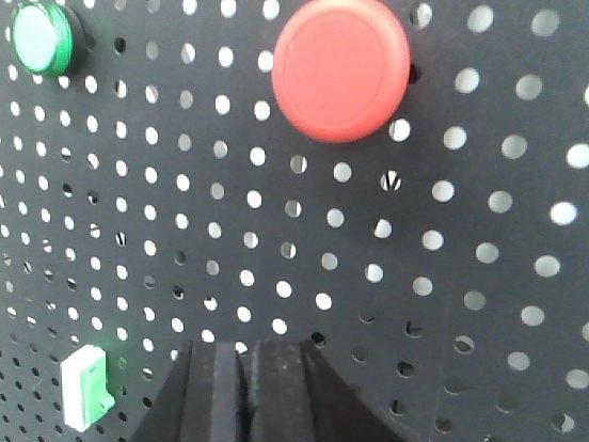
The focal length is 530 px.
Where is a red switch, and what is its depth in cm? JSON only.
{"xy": [340, 53], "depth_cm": 15.4}
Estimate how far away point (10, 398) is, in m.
0.329
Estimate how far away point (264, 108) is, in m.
0.194
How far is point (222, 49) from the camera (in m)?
0.197
